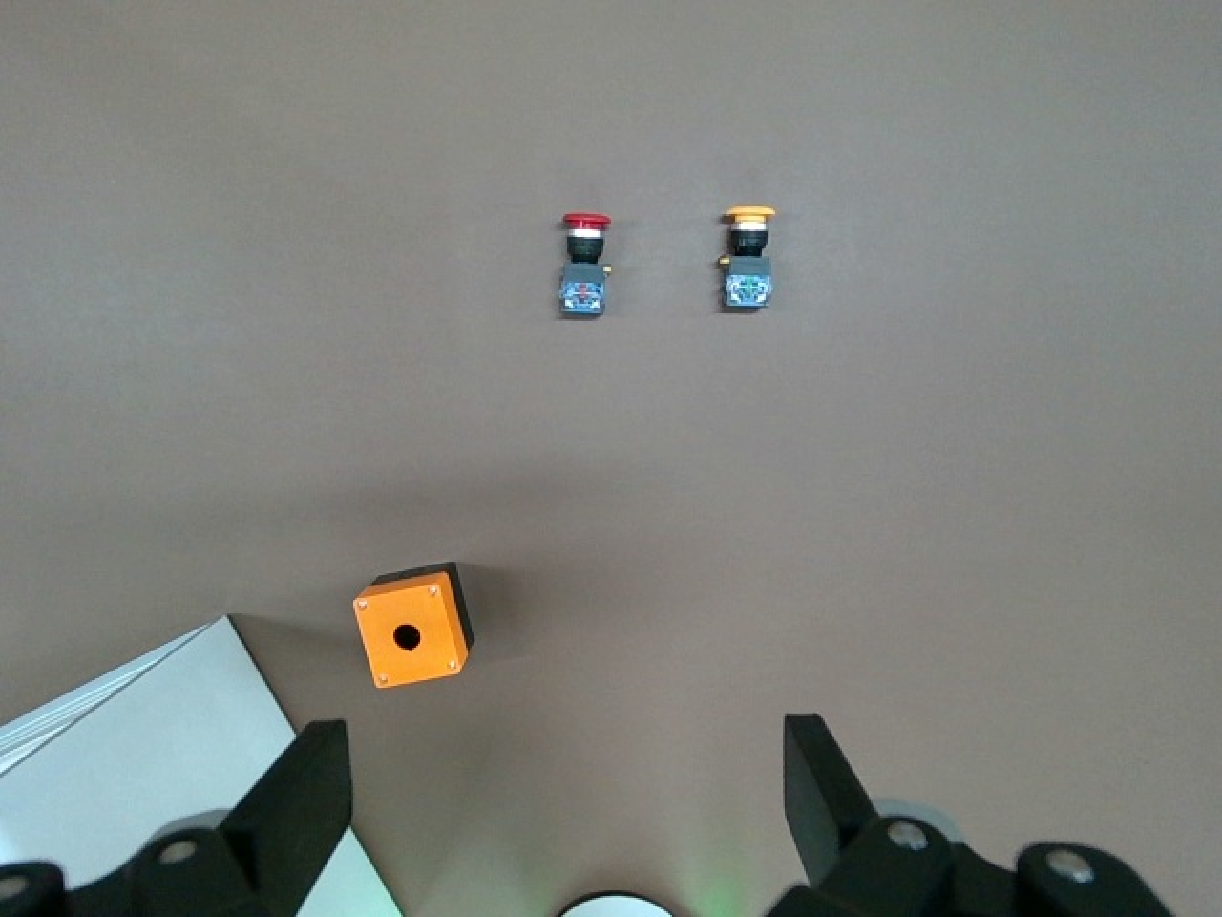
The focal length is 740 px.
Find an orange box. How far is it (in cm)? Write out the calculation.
Location: (413, 621)
Edges: (361, 639), (466, 613)
Apparent size = √((466 - 361)² + (639 - 613)²) = 108 px
Physical size ≈ 8.6 cm
Distance from the camera = focal length · physical size / apparent size = 740 · 8.6 / 108 = 58.9 cm
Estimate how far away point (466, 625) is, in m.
0.636
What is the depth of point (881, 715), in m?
0.667
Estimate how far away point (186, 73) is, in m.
0.581
